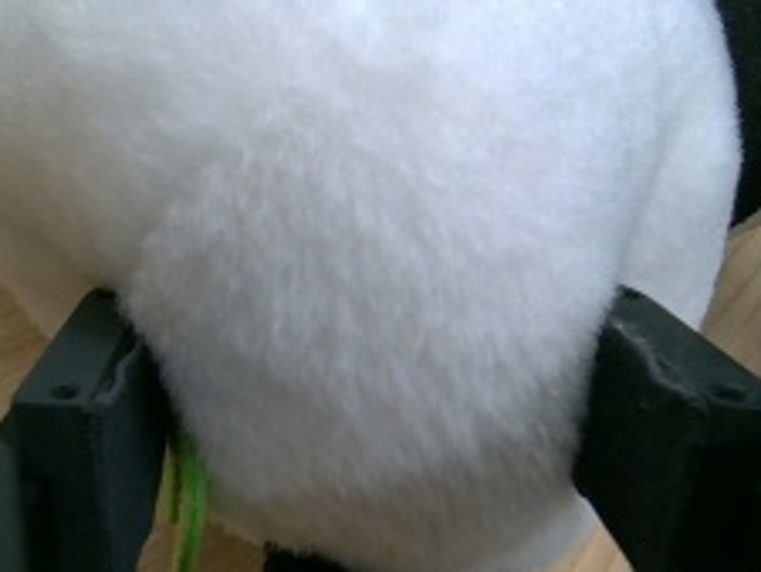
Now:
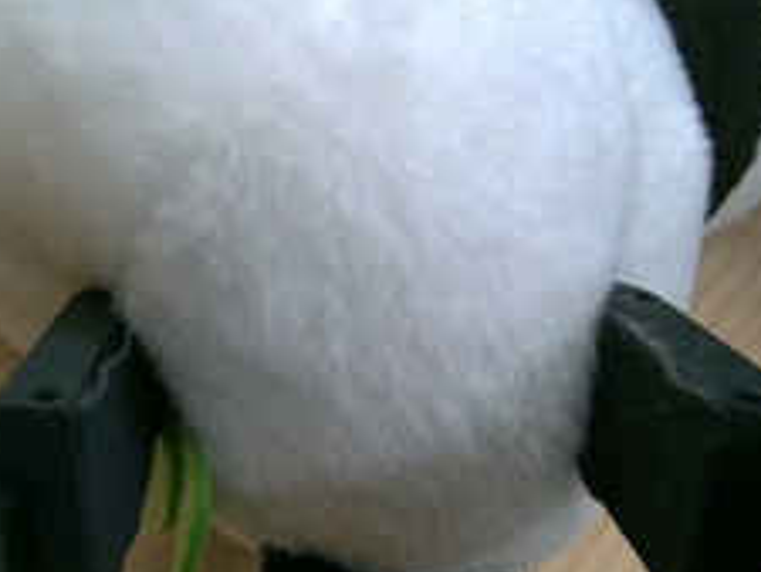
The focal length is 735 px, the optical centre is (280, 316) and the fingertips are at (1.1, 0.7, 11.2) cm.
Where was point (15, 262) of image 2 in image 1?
[32, 248]
